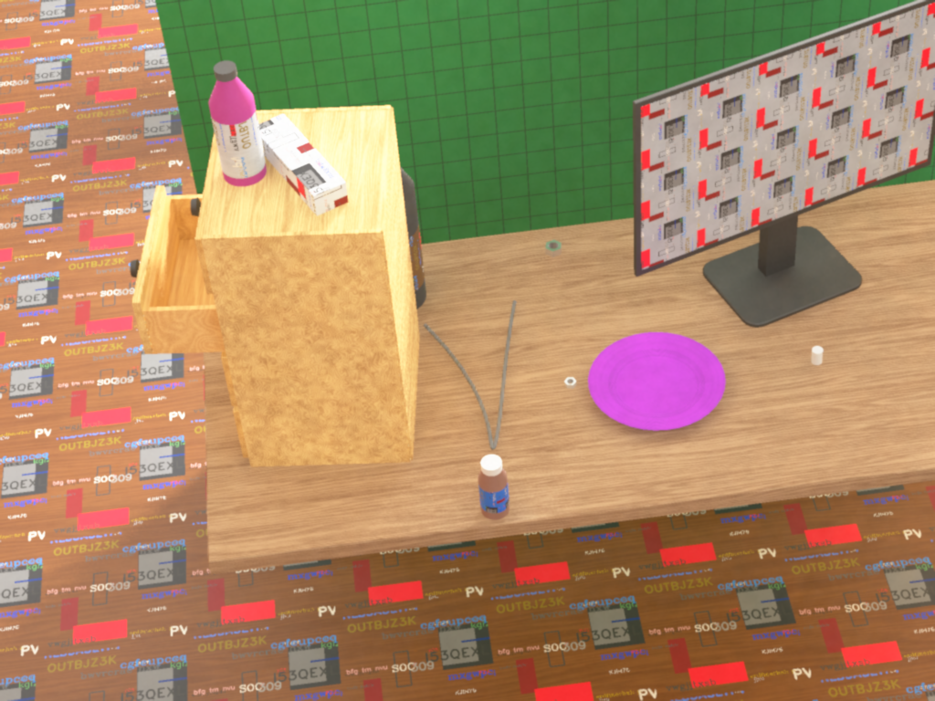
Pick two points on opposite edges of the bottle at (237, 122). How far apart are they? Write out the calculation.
Actual span ≈ 5.9 cm
Endpoints: (214, 127), (257, 119)
Apparent span = √((257 − 214)² + (127 − 119)²) = 44 px
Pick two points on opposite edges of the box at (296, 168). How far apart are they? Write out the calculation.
Actual span ≈ 5.8 cm
Endpoints: (285, 179), (316, 151)
Apparent span = √((316 − 285)² + (179 − 151)²) = 42 px
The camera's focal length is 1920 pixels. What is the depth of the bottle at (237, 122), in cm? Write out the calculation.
Distance = focal length × actual span / apparent span = 1920 × 5.9 / 44 = 257.5 cm
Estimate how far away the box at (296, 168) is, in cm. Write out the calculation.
Distance = focal length × actual span / apparent span = 1920 × 5.8 / 42 = 265.1 cm
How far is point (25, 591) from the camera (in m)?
3.662
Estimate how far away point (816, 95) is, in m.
2.888
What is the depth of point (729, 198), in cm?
294.8
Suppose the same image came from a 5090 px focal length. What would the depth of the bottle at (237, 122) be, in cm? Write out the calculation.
Distance = focal length × actual span / apparent span = 5090 × 5.9 / 44 = 682.5 cm
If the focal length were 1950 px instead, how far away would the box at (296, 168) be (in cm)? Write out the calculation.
Distance = focal length × actual span / apparent span = 1950 × 5.8 / 42 = 269.3 cm
